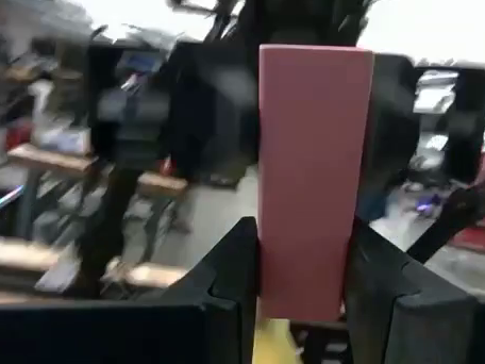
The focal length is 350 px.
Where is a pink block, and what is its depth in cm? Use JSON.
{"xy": [315, 78], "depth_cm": 7.1}
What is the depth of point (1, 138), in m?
4.62
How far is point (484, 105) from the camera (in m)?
0.16
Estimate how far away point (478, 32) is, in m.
3.17
